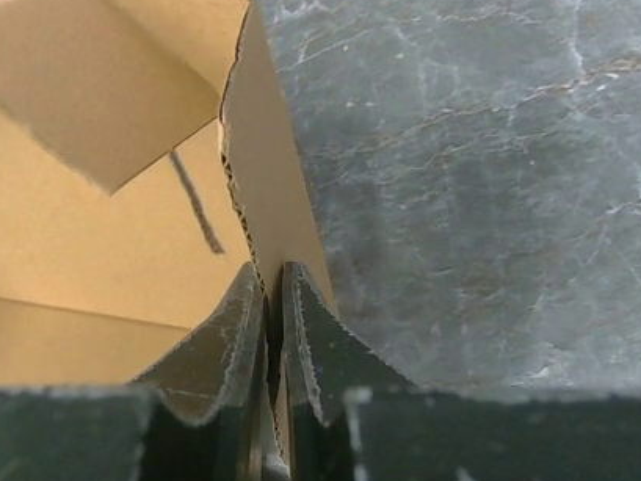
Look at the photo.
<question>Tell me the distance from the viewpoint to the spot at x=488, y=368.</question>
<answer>approximately 26.2cm</answer>
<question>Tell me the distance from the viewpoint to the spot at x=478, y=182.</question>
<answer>approximately 27.9cm</answer>
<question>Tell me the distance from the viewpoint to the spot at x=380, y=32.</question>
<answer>approximately 31.2cm</answer>
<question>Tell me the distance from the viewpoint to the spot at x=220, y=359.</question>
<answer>approximately 8.9cm</answer>
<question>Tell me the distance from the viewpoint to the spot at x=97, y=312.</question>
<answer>approximately 31.5cm</answer>
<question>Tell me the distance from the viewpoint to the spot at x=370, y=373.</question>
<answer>approximately 8.4cm</answer>
